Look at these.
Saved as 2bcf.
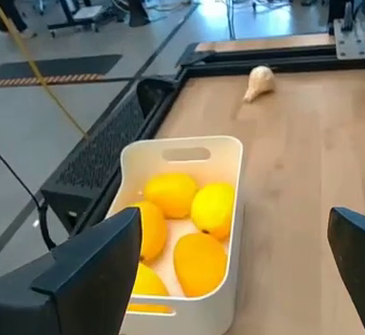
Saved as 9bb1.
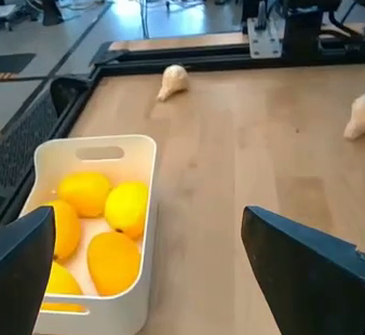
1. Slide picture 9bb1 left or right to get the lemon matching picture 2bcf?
Right.
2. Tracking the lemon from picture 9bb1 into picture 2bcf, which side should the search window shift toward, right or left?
Right.
